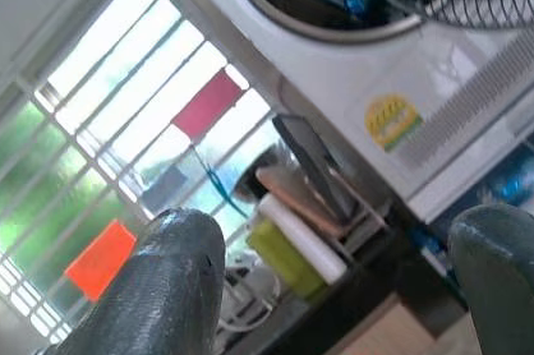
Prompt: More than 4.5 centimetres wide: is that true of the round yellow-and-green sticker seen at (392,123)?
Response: Yes.

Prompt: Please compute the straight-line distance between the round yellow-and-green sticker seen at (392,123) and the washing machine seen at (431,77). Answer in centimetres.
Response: Approximately 9.7 centimetres.

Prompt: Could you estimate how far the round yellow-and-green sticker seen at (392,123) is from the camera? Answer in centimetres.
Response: Approximately 87.3 centimetres.

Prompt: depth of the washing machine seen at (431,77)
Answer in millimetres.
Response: Approximately 851 millimetres.

